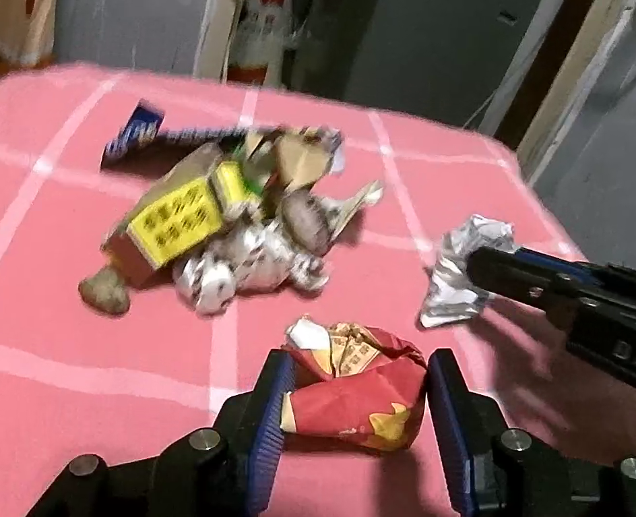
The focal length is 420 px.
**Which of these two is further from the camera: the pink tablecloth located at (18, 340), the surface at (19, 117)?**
the surface at (19, 117)

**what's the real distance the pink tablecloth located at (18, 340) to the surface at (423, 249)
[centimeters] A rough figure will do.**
approx. 21 cm

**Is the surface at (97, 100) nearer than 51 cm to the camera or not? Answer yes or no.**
yes

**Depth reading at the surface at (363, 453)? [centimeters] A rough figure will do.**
approx. 14 cm

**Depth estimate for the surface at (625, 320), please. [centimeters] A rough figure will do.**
approx. 11 cm

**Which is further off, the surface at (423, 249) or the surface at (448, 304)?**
the surface at (423, 249)

